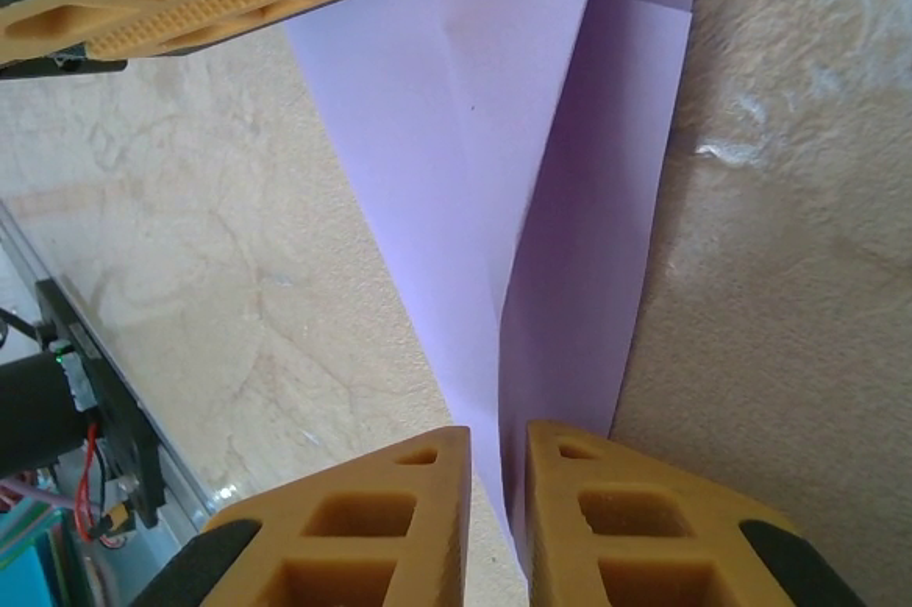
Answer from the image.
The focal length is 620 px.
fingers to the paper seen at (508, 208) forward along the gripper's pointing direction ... 19 millimetres
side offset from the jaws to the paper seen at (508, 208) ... Right: 1 millimetre
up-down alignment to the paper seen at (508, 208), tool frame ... Up: 32 millimetres
